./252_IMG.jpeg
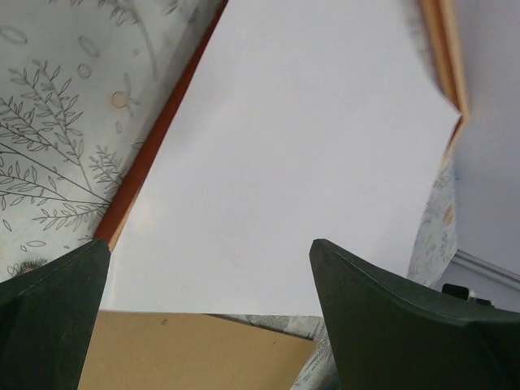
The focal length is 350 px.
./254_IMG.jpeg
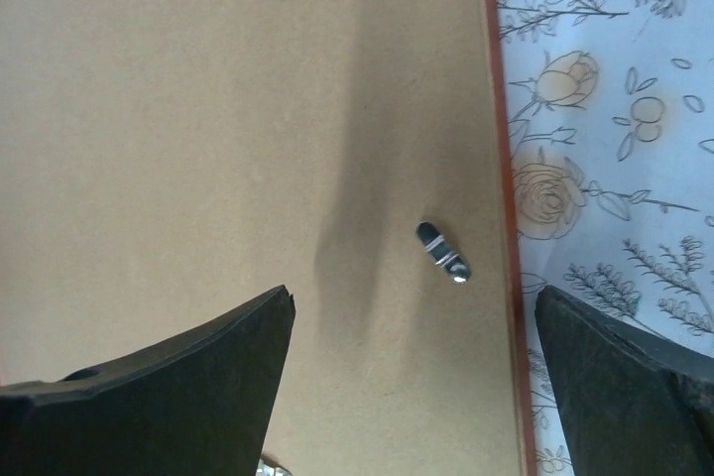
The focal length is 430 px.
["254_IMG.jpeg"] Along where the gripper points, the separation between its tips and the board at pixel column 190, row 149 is 8.2cm.
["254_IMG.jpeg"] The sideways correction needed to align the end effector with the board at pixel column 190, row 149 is 10.6cm to the left.
